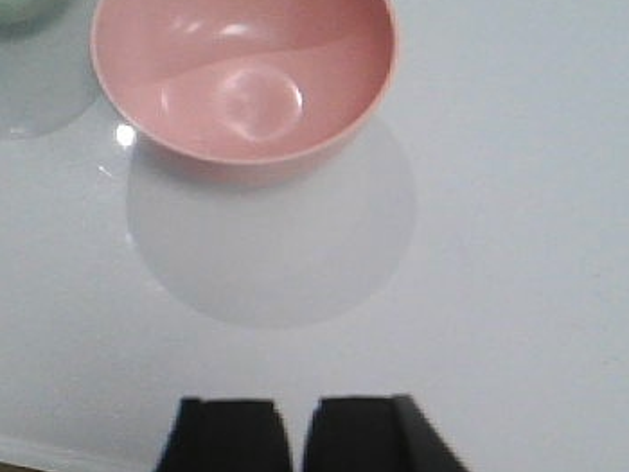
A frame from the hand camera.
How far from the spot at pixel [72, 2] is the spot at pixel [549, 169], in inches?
About 10.1 in apart.
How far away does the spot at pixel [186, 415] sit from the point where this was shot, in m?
About 0.104 m.
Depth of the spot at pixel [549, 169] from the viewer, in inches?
The spot at pixel [549, 169] sits about 17.0 in away.
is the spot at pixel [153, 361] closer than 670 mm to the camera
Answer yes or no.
Yes
